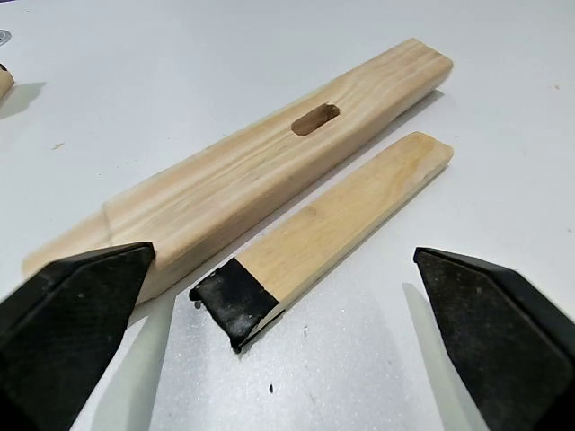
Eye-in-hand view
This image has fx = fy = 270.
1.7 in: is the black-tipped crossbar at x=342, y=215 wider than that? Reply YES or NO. NO
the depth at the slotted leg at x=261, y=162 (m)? Around 0.131 m
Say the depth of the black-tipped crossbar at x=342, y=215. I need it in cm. Around 12.4 cm
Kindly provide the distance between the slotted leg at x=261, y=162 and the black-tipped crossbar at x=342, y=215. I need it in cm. Around 4.6 cm
